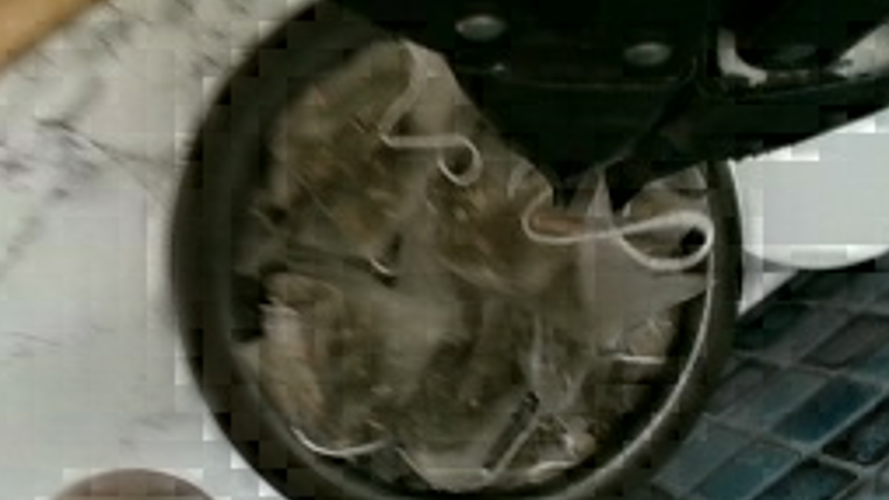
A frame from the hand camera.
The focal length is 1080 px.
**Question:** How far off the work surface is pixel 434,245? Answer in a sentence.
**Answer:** It's 5.6 in up.

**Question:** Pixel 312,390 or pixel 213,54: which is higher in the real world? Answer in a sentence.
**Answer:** It's pixel 312,390.

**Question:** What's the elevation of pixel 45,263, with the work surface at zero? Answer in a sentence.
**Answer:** Its height is 0.0 in.

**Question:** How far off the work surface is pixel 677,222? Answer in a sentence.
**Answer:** Its height is 5.6 in.

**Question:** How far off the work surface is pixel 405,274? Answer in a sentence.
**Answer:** Its height is 5.6 in.

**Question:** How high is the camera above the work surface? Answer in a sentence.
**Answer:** The camera is at 16.6 in.

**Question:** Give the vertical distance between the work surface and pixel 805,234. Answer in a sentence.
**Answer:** It's 3.3 in up.

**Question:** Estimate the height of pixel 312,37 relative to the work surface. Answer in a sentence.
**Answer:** Its height is 5.4 in.

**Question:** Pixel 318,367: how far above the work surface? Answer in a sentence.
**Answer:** It's 5.9 in up.

